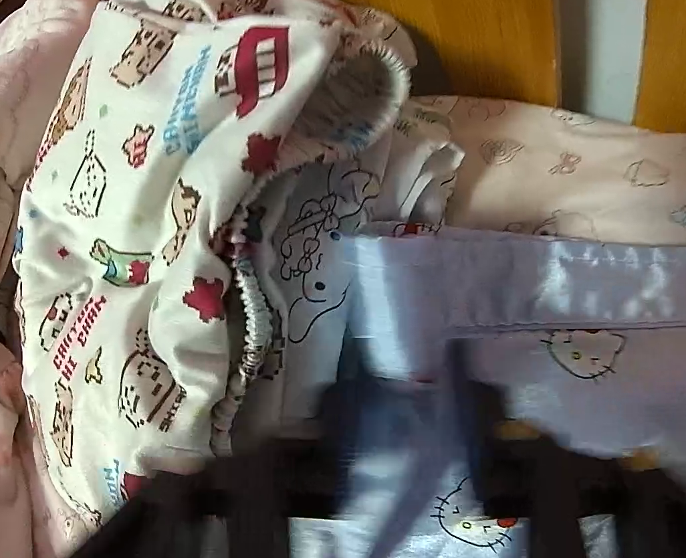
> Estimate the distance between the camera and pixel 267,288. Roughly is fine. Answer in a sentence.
The distance between the lens and pixel 267,288 is 0.11 m.
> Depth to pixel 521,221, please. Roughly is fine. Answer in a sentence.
The camera sees pixel 521,221 at a depth of 0.14 m.
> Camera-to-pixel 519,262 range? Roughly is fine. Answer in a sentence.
The range from the camera to pixel 519,262 is 0.12 m.
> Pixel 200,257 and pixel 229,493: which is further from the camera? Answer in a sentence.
Between pixel 200,257 and pixel 229,493, the greater distance from the camera belongs to pixel 200,257.
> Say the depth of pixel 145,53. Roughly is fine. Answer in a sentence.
In camera coordinates, pixel 145,53 has a depth of 0.10 m.
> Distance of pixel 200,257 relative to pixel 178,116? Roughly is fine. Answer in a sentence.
Between pixel 178,116 and pixel 200,257, the distance is 0.04 m.
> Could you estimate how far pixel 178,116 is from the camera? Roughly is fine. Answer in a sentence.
From the look of it, pixel 178,116 is 0.10 m from the camera.
